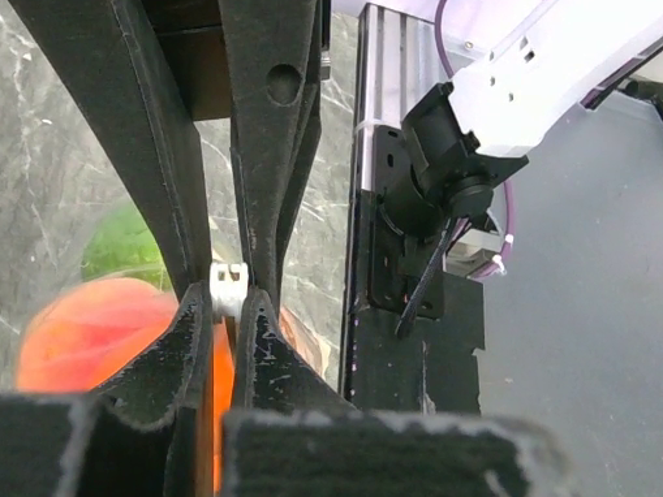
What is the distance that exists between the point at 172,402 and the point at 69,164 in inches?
16.81

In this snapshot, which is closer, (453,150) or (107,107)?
(107,107)

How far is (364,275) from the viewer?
49.9 centimetres

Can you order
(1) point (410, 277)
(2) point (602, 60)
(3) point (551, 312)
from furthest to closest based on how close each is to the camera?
(3) point (551, 312), (1) point (410, 277), (2) point (602, 60)

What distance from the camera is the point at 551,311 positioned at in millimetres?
566

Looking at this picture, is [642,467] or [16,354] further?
[642,467]

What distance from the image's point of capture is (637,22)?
0.33m

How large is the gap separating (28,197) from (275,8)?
15.13 inches

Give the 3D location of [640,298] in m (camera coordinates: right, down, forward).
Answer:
(0.313, 0.051, 0.621)

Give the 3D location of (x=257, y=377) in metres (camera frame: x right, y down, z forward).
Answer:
(-0.012, 0.020, 0.085)

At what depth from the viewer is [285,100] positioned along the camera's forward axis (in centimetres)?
12.5

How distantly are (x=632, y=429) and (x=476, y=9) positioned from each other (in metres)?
0.48

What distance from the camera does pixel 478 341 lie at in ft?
1.69

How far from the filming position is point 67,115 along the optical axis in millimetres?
460

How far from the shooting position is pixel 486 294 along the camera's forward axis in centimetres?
54.5

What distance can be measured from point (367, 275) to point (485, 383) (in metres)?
0.13

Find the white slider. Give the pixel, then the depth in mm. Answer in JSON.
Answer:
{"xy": [227, 284], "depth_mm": 135}

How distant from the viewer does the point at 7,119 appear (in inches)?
17.22
